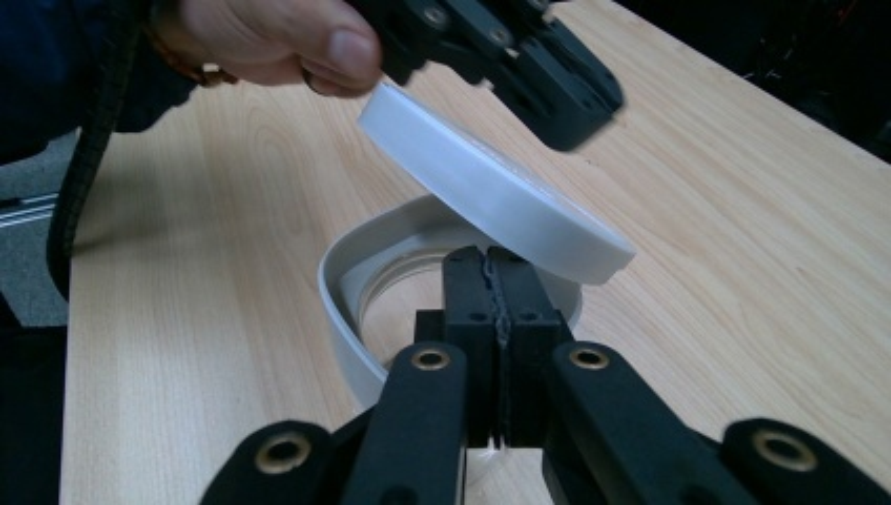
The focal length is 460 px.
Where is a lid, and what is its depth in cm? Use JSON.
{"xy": [480, 184], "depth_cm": 9.1}
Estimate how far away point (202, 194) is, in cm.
31.1
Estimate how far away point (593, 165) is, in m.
0.36
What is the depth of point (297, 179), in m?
0.33
